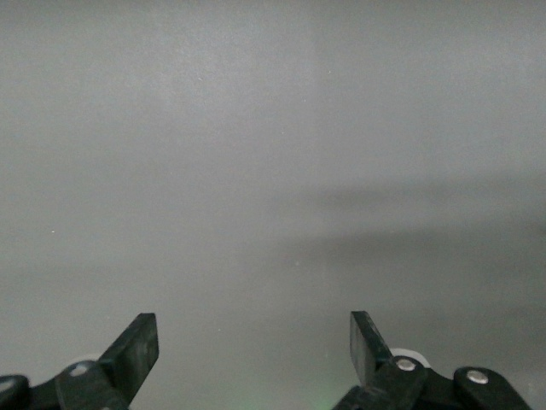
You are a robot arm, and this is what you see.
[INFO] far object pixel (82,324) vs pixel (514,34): Pixel (82,324).
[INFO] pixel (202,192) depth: 50.7 cm.
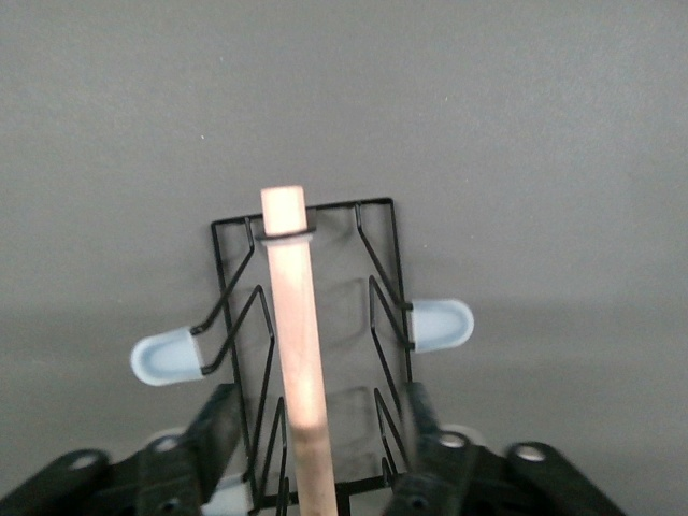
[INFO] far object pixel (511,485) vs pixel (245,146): Pixel (245,146).
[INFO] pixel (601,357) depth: 34.8 cm.
